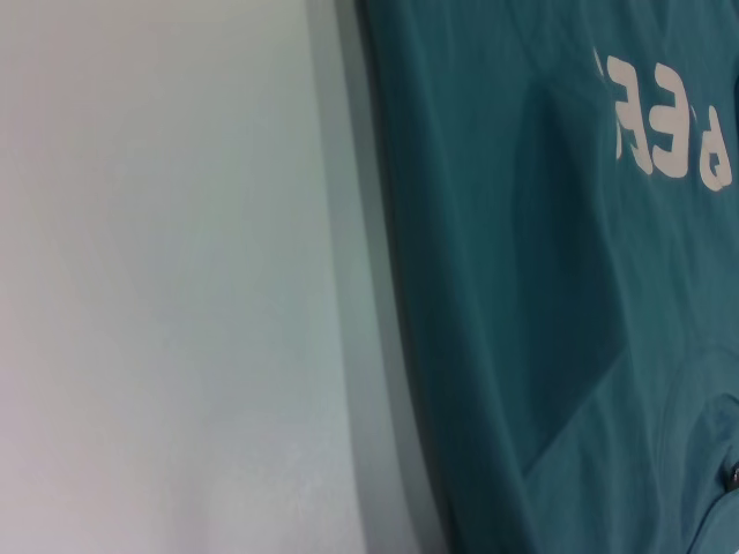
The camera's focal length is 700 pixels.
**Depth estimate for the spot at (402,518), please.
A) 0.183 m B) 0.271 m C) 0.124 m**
A

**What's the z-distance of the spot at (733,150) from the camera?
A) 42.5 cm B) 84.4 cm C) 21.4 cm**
A

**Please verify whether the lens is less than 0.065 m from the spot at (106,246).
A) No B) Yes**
A

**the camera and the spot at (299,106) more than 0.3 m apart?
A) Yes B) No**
B

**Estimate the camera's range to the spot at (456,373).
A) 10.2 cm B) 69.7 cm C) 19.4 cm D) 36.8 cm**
C

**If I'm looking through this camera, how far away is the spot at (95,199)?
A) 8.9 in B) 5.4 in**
B

